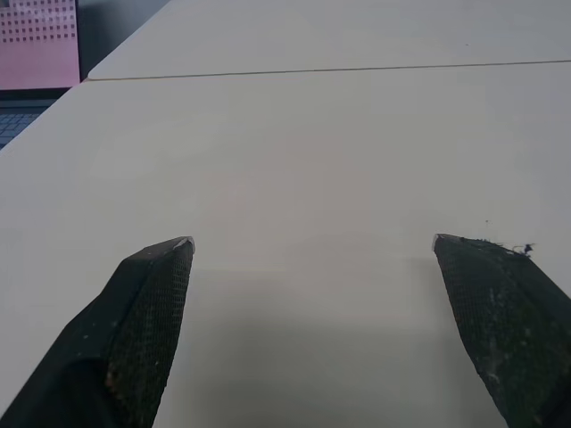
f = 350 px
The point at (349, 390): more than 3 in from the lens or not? yes
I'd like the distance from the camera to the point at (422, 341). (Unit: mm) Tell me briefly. In this image, the depth of the point at (422, 341) is roughly 95 mm.
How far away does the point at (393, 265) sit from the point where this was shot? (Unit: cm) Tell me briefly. The point at (393, 265) has a depth from the camera of 11.6 cm.
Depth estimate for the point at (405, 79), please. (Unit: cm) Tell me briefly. Looking through the camera, the point at (405, 79) is about 20.7 cm away.
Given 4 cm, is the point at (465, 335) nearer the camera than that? no
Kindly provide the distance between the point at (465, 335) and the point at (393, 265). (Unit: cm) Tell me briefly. Measured in 3D, the distance from the point at (465, 335) to the point at (393, 265) is 3.7 cm.
